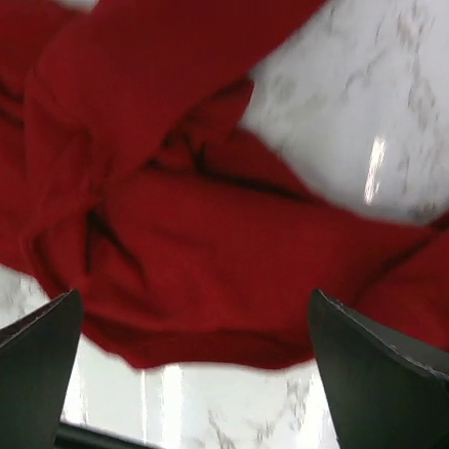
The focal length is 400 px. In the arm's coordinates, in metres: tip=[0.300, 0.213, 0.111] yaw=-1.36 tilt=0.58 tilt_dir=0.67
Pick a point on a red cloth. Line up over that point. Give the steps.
Red cloth: pixel (53, 137)
Spot straight below the gripper: (233, 241)
Error right in the picture ≈ -0.092 m
Error up in the picture ≈ 0.053 m
Picture right, in the arm's axes = (cos(yaw), sin(yaw)) = (cos(-1.36), sin(-1.36)) = (0.209, -0.978)
Picture up, in the arm's axes = (-sin(yaw), cos(yaw)) = (0.978, 0.209)
Move = error right × picture right + error up × picture up = -0.092 × (0.209, -0.978) + 0.053 × (0.978, 0.209) = (0.033, 0.101) m
New position = tip + move = (0.300, 0.213) + (0.033, 0.101) = (0.333, 0.314) m
Distance to move = √(0.033² + 0.101²) = 0.106 m
Already lined up (within 0.02 m)? 0.106 ≥ 0.02, so no
